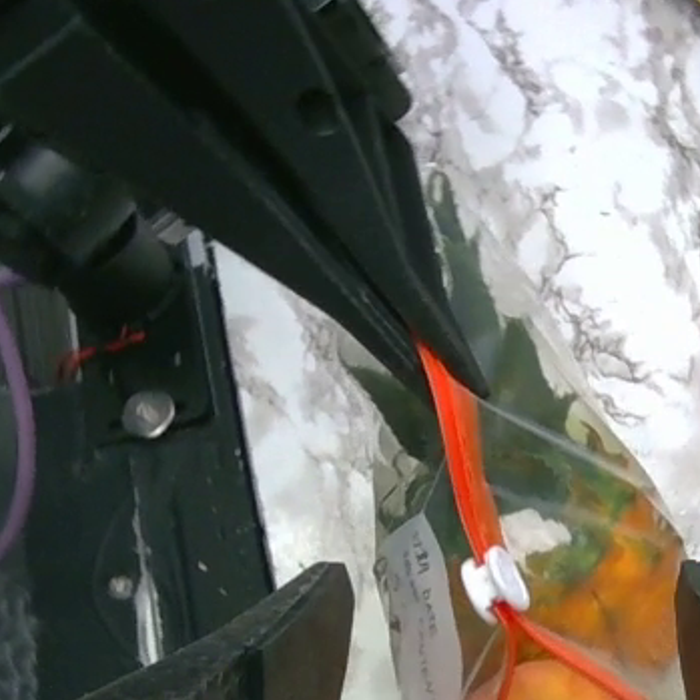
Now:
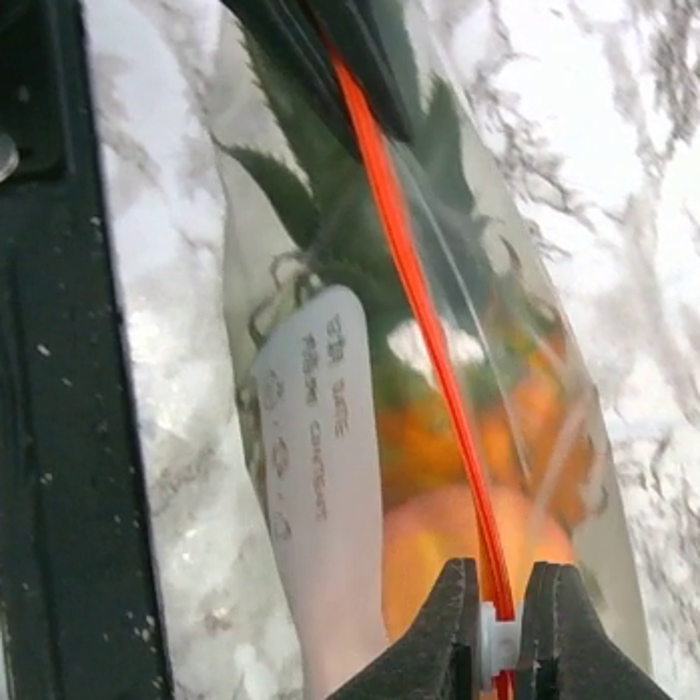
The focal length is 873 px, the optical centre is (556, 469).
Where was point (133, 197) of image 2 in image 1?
[266, 427]
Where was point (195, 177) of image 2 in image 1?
[315, 403]
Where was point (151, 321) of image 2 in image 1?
[287, 530]
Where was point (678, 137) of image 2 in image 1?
out of view
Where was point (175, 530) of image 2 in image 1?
out of view
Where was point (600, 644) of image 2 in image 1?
on the gripper
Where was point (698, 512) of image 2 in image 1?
out of view
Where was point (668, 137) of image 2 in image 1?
out of view
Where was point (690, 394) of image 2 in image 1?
out of view
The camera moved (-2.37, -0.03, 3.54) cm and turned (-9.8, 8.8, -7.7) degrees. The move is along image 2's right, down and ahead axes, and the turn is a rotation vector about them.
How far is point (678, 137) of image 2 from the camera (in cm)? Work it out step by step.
In image 1: out of view, so can't triangulate
Depth by eye ≈ 47.0 cm
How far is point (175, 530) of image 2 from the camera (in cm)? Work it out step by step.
In image 1: out of view, so can't triangulate
Depth by eye ≈ 38.9 cm
